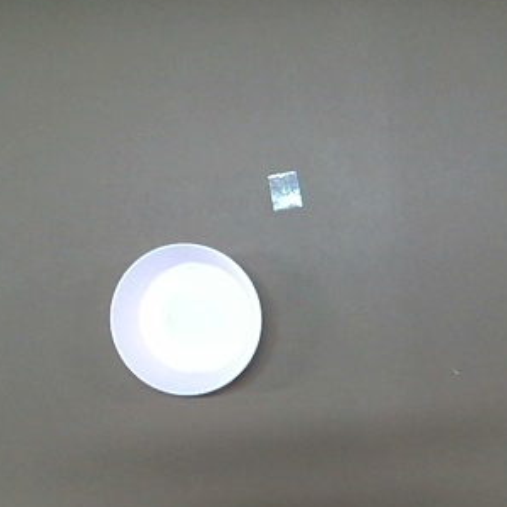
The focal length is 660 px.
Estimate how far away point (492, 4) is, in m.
0.53
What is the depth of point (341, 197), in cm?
54.5
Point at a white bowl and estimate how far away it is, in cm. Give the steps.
Location: (187, 306)
Edge pixels: (111, 319), (261, 319)
Span in the image = 261 - 111 = 150 px
Real span ≈ 12.5 cm
Distance from the camera = focal length * real span / span in the image = 660 * 12.5 / 150 = 55.0 cm
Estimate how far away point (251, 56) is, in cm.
53.5
